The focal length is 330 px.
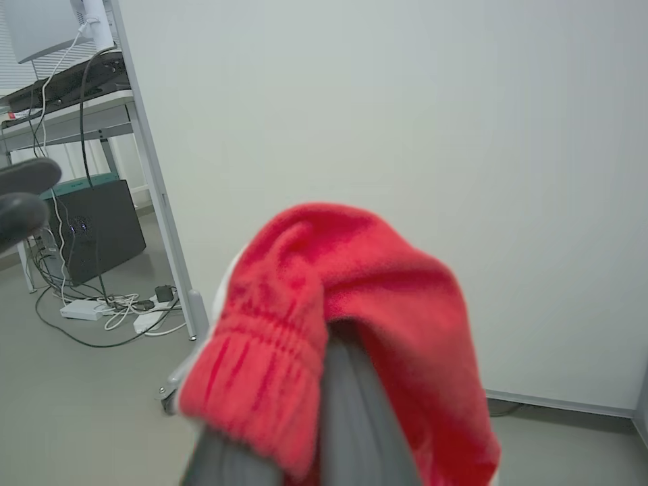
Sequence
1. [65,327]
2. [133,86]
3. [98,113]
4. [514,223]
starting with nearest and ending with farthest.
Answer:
[514,223] → [133,86] → [98,113] → [65,327]

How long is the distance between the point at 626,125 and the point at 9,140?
1.738 meters

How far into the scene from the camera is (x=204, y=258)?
0.822 metres

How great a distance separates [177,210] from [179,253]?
4.76 inches

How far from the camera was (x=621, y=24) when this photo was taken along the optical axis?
41.2 cm

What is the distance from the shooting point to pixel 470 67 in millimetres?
486

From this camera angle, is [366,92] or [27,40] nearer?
[366,92]

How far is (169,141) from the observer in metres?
0.726

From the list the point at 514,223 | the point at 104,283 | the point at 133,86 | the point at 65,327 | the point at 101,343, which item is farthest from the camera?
the point at 104,283

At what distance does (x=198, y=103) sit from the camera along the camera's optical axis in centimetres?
66.4

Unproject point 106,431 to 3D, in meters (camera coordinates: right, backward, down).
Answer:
(-0.529, -0.758, 0.461)

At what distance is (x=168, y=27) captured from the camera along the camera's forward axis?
0.625m

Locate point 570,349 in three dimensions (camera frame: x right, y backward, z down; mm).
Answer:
(431, -590, 188)

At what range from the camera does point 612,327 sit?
55.3 cm

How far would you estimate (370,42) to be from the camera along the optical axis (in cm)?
51.8

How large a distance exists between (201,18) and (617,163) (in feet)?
2.380

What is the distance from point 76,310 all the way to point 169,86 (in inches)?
45.00

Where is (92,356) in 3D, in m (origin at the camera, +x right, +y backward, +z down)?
(-0.780, -1.051, 0.381)

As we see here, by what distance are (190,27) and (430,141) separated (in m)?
0.501

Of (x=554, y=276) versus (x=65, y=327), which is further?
(x=65, y=327)

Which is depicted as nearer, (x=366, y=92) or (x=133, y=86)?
(x=366, y=92)

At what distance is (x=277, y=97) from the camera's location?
60.3cm

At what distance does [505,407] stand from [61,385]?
120.1 centimetres
